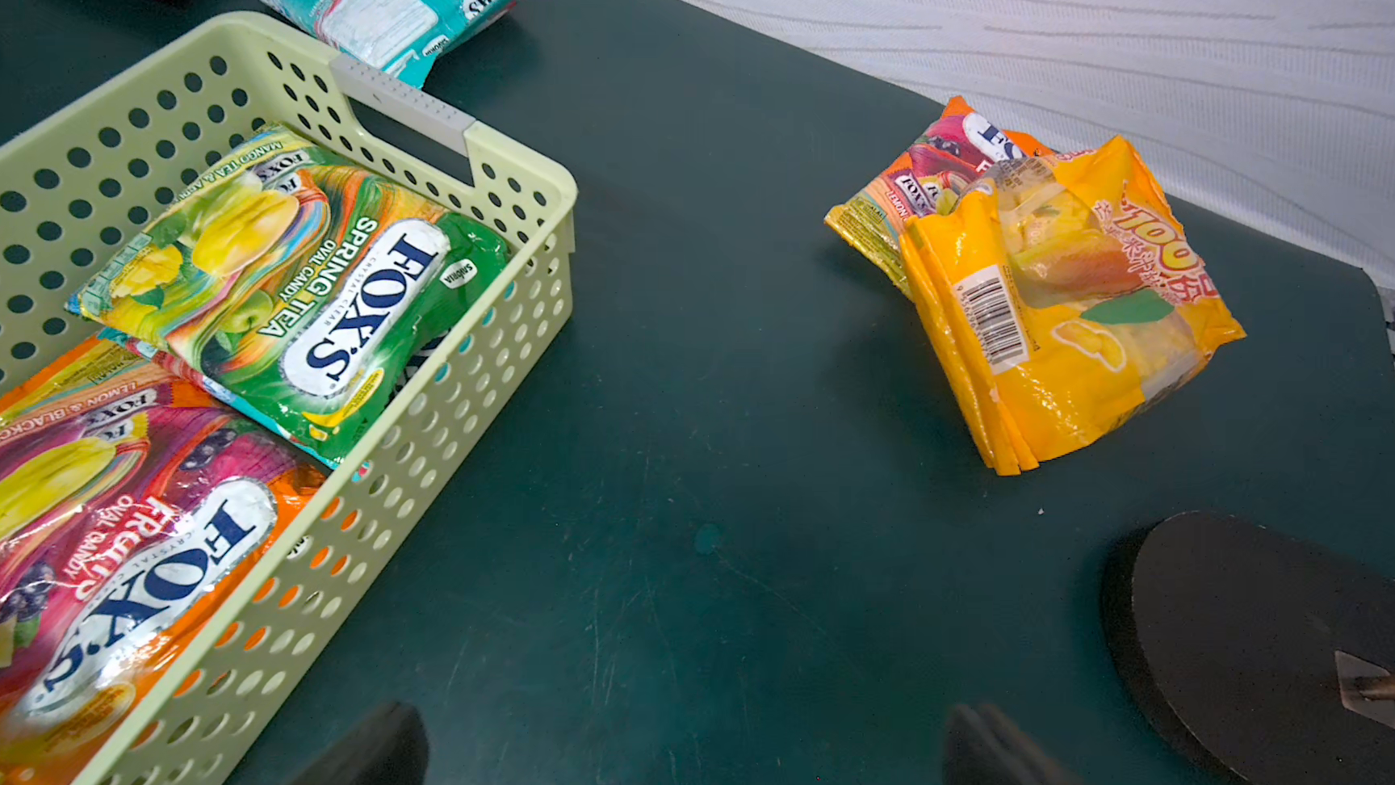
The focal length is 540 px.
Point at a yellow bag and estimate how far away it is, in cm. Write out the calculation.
Position in the image: (1074, 312)
Endpoints: (987, 175), (1126, 418)
Apparent size = sqrt((1126 - 987)^2 + (418 - 175)^2) = 280 px
Real size ≈ 13.9 cm
Distance from the camera = focal length * real size / apparent size = 540 * 13.9 / 280 = 26.8 cm
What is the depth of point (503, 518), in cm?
27.0
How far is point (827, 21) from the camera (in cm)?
43.5
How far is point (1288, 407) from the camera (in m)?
0.354
